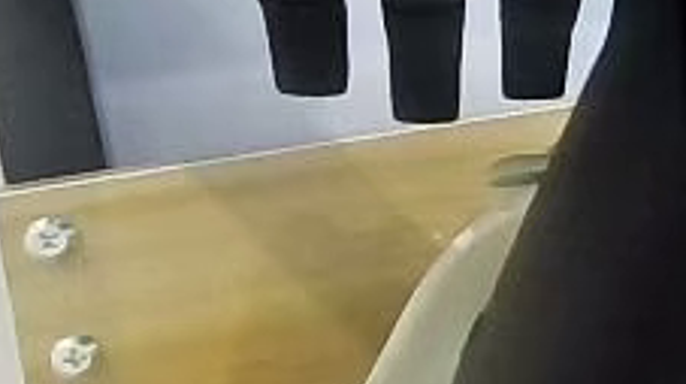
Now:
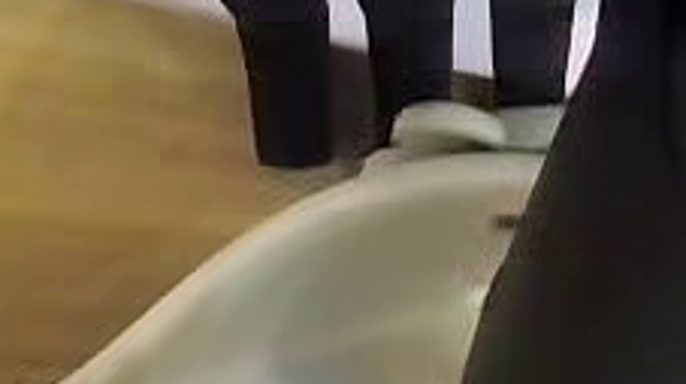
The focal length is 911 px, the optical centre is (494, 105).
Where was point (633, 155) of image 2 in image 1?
on the gripper
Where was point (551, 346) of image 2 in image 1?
on the gripper
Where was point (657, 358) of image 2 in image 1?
on the gripper
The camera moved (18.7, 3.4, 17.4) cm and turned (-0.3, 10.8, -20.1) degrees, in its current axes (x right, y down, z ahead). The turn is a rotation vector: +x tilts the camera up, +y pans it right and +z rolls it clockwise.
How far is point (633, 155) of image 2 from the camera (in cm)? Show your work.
In image 1: it moves with the camera, so can't triangulate
Estimated depth ≈ 6.6 cm
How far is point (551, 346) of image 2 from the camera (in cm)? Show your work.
In image 1: it moves with the camera, so can't triangulate
Estimated depth ≈ 7.7 cm
